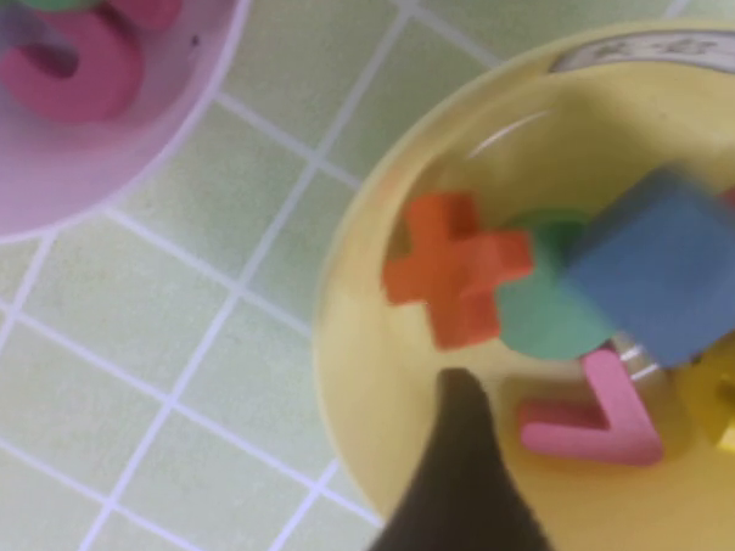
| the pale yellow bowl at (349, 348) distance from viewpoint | 16.5 cm |
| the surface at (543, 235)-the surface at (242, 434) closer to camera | the surface at (543, 235) |
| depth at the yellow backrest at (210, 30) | yellow backrest not visible |
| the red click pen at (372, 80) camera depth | red click pen not found |
